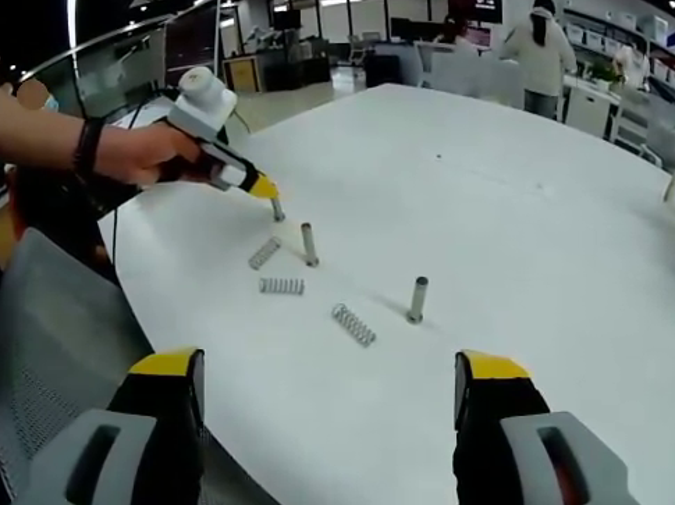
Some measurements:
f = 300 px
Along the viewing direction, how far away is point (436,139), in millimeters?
Approximately 621mm
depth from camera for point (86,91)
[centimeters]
Approximately 349.2cm
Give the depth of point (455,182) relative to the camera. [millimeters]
Approximately 478mm
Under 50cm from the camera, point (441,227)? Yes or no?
Yes
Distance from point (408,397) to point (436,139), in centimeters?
Approximately 57.3cm
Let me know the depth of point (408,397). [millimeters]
Approximately 232mm
